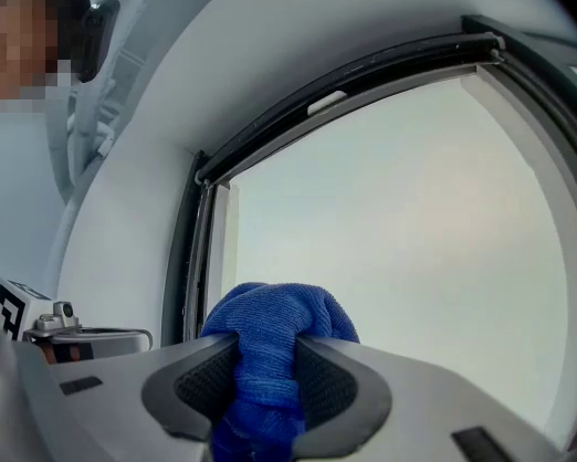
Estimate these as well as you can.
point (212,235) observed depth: 43cm
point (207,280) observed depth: 37cm
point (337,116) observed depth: 35cm
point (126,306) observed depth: 25cm
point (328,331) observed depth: 9cm
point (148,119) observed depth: 36cm
